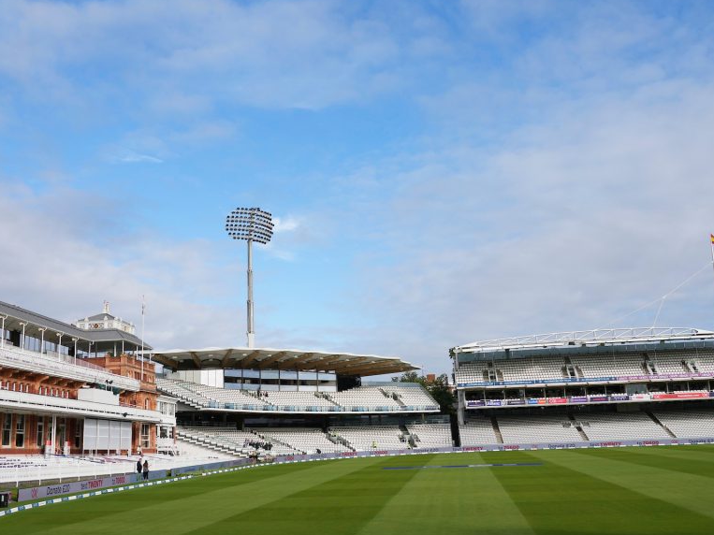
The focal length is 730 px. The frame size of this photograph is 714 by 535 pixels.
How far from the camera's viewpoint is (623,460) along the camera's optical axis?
48.6m

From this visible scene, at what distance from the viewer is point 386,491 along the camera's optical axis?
104 feet

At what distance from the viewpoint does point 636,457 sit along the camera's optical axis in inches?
2031

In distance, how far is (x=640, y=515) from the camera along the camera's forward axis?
66.7 feet

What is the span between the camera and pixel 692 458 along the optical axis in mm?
47560

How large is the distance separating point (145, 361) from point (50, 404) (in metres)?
25.5

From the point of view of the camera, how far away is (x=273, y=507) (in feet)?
87.5

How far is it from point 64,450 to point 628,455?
136 ft

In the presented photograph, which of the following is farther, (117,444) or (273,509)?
(117,444)

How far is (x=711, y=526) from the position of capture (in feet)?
58.7

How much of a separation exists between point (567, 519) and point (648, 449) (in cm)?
5014

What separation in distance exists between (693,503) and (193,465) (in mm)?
43576

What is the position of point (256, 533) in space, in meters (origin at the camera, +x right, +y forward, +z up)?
(-2.73, 19.82, -7.25)

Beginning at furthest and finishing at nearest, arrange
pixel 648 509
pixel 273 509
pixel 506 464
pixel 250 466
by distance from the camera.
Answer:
1. pixel 250 466
2. pixel 506 464
3. pixel 273 509
4. pixel 648 509

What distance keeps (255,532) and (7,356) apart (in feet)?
109

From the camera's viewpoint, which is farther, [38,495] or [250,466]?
[250,466]

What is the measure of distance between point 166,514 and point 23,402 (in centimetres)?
2203

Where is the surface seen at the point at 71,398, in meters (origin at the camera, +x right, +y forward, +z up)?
(-21.56, 54.64, -9.93)

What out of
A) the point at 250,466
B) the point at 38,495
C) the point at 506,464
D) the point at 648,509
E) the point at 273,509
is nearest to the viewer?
the point at 648,509

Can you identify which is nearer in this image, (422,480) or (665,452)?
(422,480)

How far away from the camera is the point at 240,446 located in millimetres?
74998

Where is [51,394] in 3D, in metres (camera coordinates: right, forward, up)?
(-23.03, 54.57, -9.57)

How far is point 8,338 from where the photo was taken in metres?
56.9
